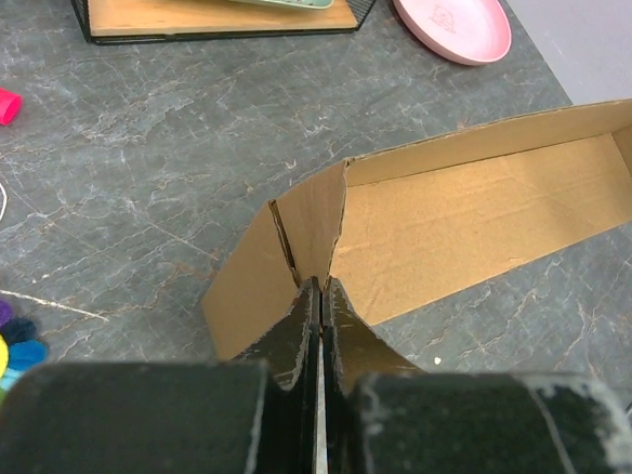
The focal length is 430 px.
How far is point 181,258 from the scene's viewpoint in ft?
1.08

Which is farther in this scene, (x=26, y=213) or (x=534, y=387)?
(x=26, y=213)

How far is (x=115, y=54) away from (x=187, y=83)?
0.06 metres

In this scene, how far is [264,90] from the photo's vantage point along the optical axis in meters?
0.42

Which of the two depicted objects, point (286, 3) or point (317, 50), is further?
point (317, 50)

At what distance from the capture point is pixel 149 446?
0.103 ft

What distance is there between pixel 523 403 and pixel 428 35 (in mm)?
569

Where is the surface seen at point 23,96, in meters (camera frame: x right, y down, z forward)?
(-0.225, -0.108, 0.329)

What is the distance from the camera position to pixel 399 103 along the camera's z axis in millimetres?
491

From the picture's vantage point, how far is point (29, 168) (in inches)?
12.27

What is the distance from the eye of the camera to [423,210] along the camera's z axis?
203 mm

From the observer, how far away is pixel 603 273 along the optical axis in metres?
0.52

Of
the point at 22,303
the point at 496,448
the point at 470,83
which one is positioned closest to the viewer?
the point at 496,448

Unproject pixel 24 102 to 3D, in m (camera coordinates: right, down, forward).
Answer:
(-0.223, -0.103, 0.327)

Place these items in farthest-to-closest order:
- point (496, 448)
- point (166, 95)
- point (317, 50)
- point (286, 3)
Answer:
point (317, 50) → point (286, 3) → point (166, 95) → point (496, 448)

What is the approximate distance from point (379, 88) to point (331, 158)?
128 mm

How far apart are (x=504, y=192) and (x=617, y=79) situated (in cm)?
56.8

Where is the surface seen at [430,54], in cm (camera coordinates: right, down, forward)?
(15.0, -23.9, 54.9)

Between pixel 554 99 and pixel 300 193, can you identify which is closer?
pixel 300 193

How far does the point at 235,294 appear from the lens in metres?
0.24

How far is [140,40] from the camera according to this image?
38.3 cm

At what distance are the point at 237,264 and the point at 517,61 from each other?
1.983ft

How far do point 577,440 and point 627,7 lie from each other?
2.558 ft
